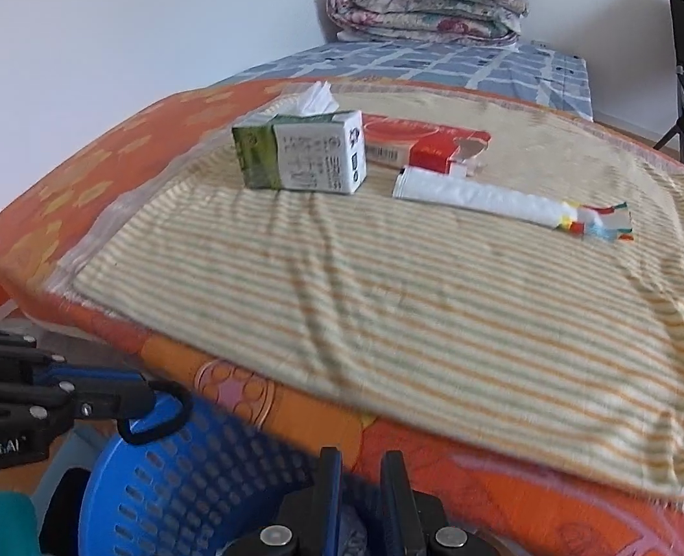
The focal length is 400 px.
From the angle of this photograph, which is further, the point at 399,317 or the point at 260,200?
the point at 260,200

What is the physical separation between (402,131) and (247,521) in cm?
46.2

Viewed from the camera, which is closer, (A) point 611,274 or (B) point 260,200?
(A) point 611,274

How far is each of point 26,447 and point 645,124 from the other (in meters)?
2.094

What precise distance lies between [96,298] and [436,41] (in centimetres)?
145.6

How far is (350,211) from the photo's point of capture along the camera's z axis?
31.5 centimetres

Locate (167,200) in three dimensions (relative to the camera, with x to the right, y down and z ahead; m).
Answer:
(-0.172, -0.083, 0.367)

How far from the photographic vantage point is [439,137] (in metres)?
0.357

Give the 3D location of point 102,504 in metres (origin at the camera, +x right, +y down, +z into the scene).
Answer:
(-0.178, 0.154, 0.217)

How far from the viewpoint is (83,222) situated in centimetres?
41.7

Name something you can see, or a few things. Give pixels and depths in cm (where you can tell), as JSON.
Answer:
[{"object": "red packet", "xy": [426, 144], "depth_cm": 34.7}, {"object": "crumpled pale scrap", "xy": [351, 546], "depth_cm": 34.6}, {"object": "folded quilt", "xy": [429, 8]}, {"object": "green tissue pack", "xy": [299, 154], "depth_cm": 32.1}, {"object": "white wrapper", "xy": [487, 199], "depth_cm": 30.1}]

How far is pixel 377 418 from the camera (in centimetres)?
19.1

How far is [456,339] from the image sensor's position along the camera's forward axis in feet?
0.710

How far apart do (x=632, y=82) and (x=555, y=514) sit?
1.923m

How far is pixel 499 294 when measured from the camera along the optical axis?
0.235 m

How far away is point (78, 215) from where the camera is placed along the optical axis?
1.450 ft

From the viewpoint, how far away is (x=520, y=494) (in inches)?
5.99
